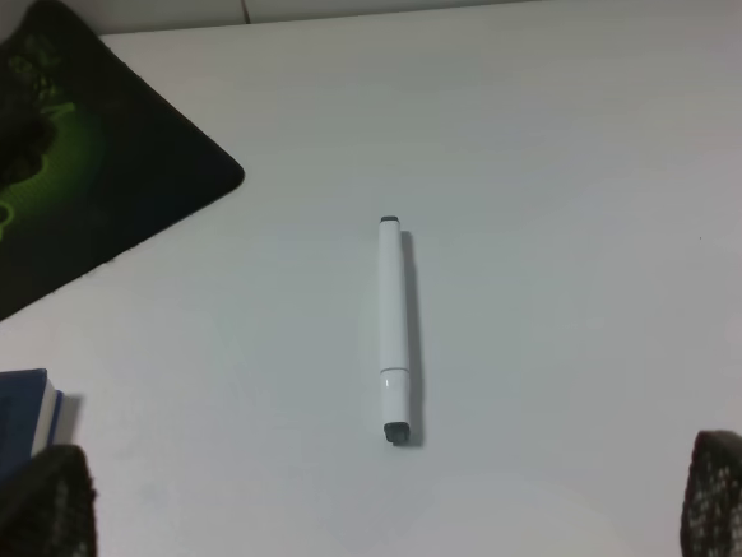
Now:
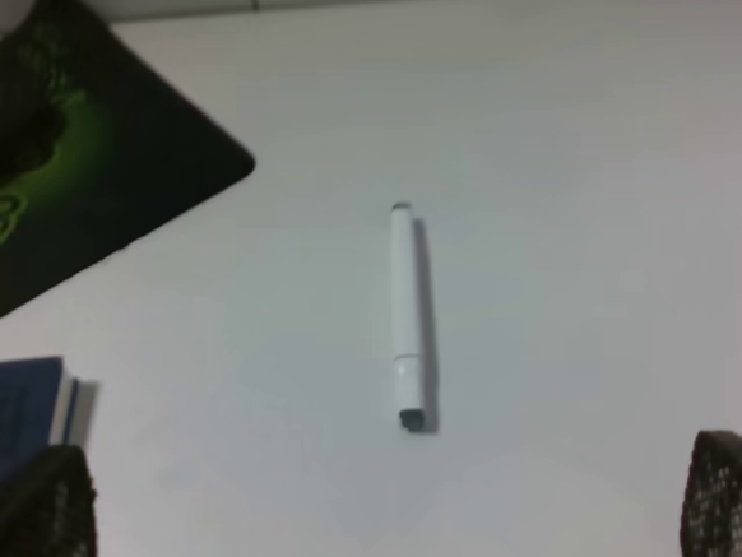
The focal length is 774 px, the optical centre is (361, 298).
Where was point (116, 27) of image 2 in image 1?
[105, 39]
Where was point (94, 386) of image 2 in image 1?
[78, 399]
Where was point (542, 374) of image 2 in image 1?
[528, 388]
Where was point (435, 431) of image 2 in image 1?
[421, 445]
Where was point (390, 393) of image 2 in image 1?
[375, 407]
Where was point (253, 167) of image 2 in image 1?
[242, 179]
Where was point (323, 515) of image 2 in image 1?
[306, 530]
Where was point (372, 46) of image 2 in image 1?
[363, 60]
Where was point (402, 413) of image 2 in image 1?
[386, 427]
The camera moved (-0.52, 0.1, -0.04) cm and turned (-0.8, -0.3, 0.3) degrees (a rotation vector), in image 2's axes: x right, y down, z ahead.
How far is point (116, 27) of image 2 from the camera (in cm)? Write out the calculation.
Match in image 1: (105, 39)
Lens distortion: small
Corrected for the turn = (105, 39) rotated by (0.8, 0.3, -0.3) degrees = (107, 29)
Shift in x = 107 - 116 = -9 px, too small to triangulate
Depth by eye: about 65.7 cm
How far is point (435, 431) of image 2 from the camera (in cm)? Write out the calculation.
Match in image 1: (421, 445)
Lens distortion: small
Corrected for the turn = (421, 445) rotated by (0.8, 0.3, -0.3) degrees = (426, 434)
Shift in x = 426 - 435 = -9 px, too small to triangulate
Depth by eye: about 40.5 cm
